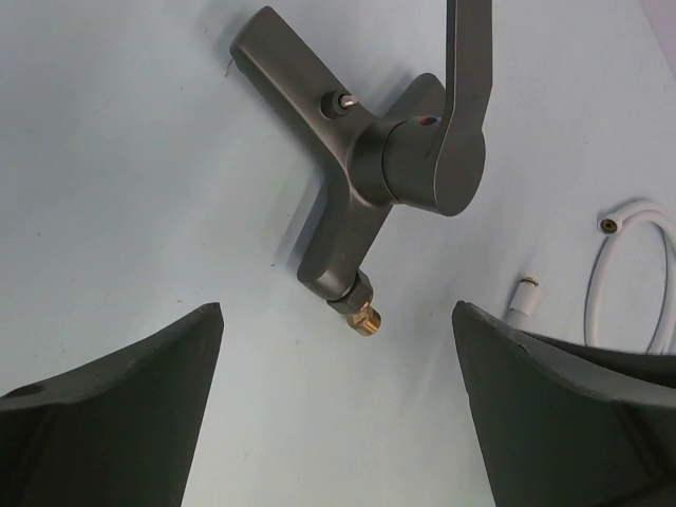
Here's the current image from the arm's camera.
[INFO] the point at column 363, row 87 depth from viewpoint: 0.29 metres
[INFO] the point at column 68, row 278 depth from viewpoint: 0.20 metres
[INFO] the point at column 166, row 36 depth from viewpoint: 0.21 metres
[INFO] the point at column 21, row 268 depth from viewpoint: 0.19 metres
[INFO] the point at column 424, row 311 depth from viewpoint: 0.34 metres
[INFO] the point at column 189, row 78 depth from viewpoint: 0.22 metres
